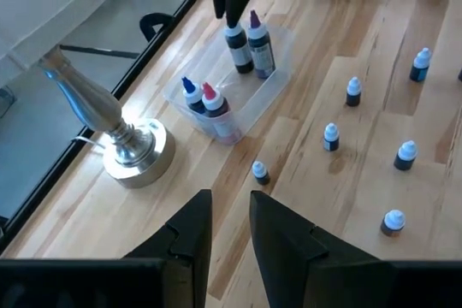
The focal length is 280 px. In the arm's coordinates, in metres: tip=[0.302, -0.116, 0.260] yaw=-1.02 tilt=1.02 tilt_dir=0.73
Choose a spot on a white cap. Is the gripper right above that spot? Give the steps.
White cap: pixel (393, 218)
Where the gripper would land: (282, 307)
Error right in the picture ≈ 0.129 m
Error up in the picture ≈ 0.070 m
Picture right, in the arm's axes = (cos(yaw), sin(yaw)) = (cos(-1.02), sin(-1.02)) = (0.523, -0.852)
Picture up, in the arm's axes = (-sin(yaw), cos(yaw)) = (0.852, 0.523)
Move = error right * picture right + error up * picture up = 0.129 * (0.523, -0.852) + 0.070 * (0.852, 0.523) = (0.127, -0.073) m
New position = tip + move = (0.302, -0.116) + (0.127, -0.073) = (0.429, -0.189) m
Length of the move = sqrt(0.127^2 + (-0.073)^2) = 0.146 m
Lined up (within 0.02 m)? 0.146 >= 0.02, so no
